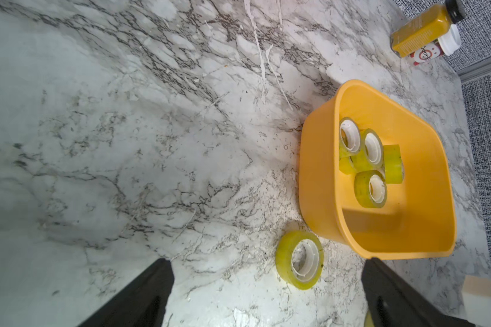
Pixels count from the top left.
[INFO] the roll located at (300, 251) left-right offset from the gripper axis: 3.8 cm to the right
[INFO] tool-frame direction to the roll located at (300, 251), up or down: down
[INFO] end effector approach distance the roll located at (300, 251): 7.8 cm
